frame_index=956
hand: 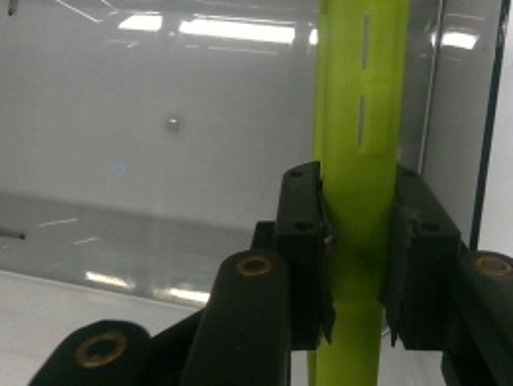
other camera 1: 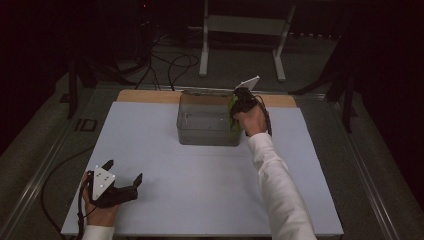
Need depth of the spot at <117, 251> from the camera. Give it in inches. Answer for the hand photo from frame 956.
8.4
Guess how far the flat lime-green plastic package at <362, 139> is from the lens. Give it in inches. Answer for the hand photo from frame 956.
3.1
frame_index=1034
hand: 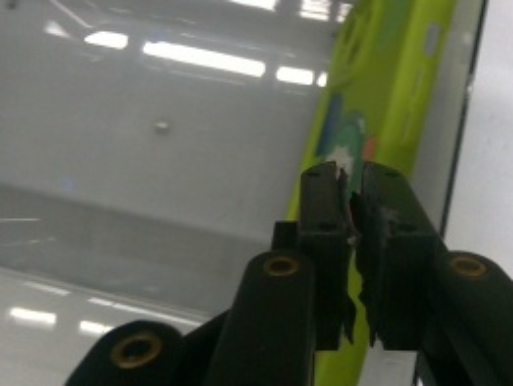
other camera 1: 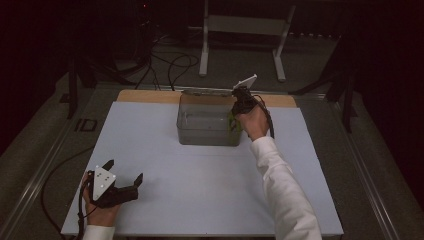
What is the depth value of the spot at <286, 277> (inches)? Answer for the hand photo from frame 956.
2.8
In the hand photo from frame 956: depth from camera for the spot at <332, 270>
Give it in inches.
3.5
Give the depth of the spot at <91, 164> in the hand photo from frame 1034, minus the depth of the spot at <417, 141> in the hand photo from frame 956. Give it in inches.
1.8
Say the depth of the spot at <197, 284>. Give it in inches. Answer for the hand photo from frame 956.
8.1
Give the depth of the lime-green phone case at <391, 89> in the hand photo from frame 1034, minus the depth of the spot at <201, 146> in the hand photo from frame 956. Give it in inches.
-3.4
